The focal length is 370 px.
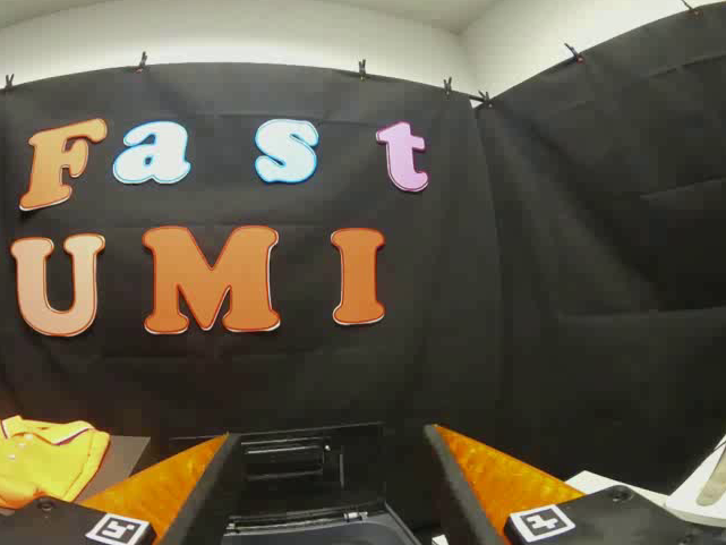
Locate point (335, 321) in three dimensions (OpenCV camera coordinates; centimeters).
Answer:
(-7.8, 16.2, 104.7)

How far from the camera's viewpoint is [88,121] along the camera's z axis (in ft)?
2.621

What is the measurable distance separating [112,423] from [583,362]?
4.670 feet

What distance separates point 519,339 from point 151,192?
1.318 m

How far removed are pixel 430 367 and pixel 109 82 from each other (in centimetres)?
157.4

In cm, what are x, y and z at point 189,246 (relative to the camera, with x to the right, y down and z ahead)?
(-46.1, -8.2, 89.7)

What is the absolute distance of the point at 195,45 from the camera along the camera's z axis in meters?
1.321

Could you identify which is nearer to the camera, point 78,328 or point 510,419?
point 78,328

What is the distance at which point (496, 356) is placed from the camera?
1.264 meters

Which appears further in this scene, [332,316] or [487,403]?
[487,403]

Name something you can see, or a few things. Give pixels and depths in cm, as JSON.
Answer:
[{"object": "dark-trimmed collar", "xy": [73, 429], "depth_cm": 43.0}]

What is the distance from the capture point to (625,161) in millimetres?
857

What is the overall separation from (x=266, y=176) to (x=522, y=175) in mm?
915

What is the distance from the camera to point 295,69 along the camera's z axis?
3.669 feet

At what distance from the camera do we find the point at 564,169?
1.078m

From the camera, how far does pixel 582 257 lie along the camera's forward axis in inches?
40.05

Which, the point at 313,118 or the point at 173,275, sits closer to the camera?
the point at 173,275

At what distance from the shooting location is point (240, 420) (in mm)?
899
